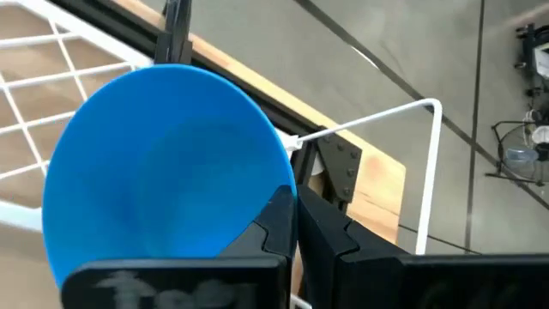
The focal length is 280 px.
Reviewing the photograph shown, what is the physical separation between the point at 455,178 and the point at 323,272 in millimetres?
2440

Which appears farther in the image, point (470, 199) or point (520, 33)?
point (520, 33)

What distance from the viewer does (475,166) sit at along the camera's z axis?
2267 mm

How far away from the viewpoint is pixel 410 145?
1.846 metres

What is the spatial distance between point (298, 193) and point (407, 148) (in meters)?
1.937

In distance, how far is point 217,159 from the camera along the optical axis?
143 millimetres

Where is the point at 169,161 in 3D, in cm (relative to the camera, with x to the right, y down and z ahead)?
(-5.5, 0.4, 14.8)

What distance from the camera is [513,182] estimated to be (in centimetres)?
259.6

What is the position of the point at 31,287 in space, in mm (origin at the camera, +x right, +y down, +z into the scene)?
(-146, 81, 167)

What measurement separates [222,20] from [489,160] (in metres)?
2.493

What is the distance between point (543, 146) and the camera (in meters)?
2.286

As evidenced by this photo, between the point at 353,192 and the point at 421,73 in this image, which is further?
the point at 421,73

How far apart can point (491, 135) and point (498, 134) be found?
0.139 m

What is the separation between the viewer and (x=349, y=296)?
0.182 feet

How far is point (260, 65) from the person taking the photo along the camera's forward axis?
1281mm

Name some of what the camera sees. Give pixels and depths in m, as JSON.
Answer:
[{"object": "blue bowl", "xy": [167, 167], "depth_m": 0.148}]

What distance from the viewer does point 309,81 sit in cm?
142.3
